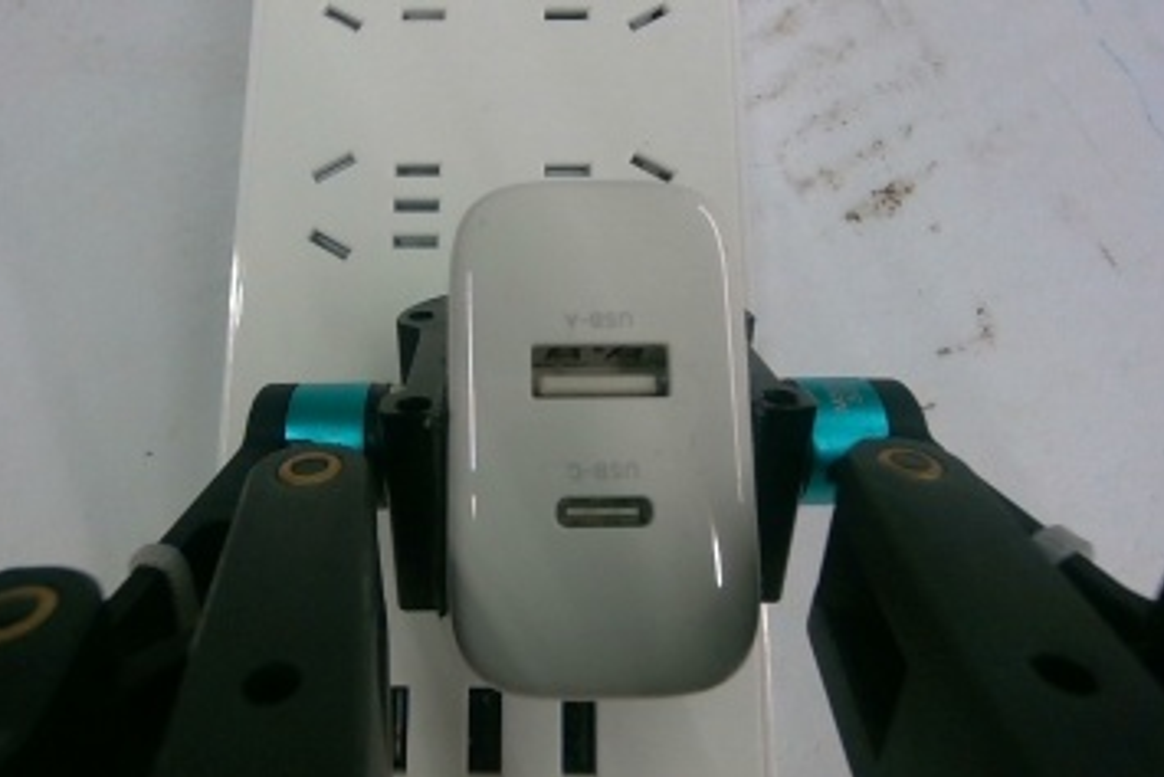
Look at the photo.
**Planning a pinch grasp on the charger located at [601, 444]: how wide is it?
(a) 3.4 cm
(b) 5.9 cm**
(a) 3.4 cm

